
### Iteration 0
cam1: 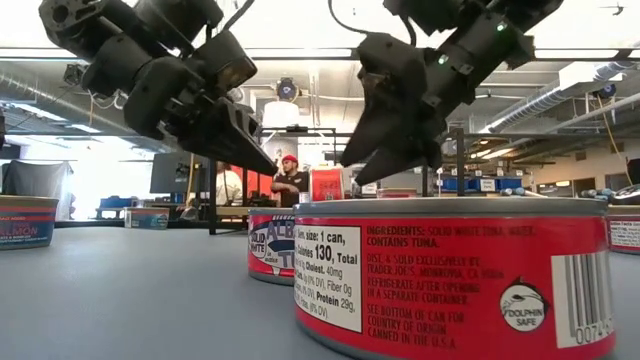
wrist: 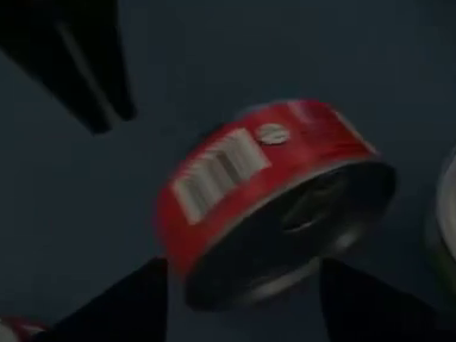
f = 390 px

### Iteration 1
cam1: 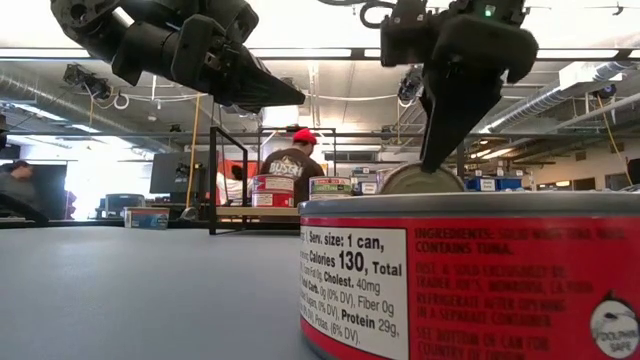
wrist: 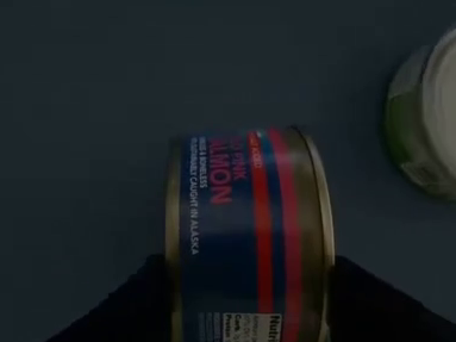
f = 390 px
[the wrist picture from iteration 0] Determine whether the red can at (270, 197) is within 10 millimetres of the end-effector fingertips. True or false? False
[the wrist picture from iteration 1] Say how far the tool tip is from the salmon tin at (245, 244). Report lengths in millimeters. Estimated at 17 millimetres.
